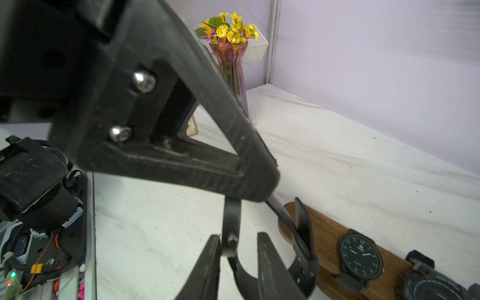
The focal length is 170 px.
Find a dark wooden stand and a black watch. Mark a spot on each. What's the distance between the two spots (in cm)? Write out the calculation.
Dark wooden stand: at (329, 230), depth ≈ 20.4 cm
Black watch: at (359, 253), depth ≈ 18.0 cm
Gap in the image plane ≈ 2.2 cm
Depth gap = 20.4 - 18.0 = 2.4 cm
Total distance = √(gap in the image plane² + depth gap²) = √(2.2² + 2.4²) = 3.3 cm
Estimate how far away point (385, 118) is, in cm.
49.3
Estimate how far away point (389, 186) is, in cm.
35.2
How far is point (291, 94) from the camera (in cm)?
70.1
